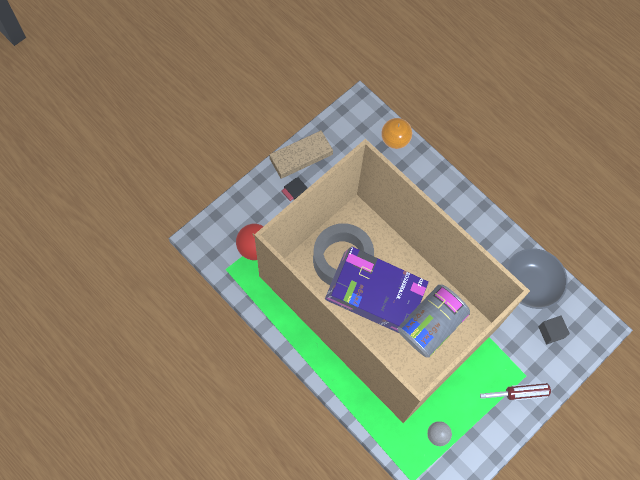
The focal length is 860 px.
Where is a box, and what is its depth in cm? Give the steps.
Pixel: (301, 154)
Opposite edges: (274, 166), (327, 141)
Apparent span = sqrt((327 - 274)^2 + (166 - 141)^2) = 59 px
True span: about 11.9 cm
Depth = focal length * true span / apparent span = 860 * 11.9 / 59 = 173.5 cm
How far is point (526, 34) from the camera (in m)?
2.62
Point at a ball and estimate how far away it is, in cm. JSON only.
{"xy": [439, 433], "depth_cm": 149.2}
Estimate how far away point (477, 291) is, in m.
1.55
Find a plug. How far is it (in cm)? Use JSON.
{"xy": [294, 189], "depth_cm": 168.5}
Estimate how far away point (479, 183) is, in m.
2.44
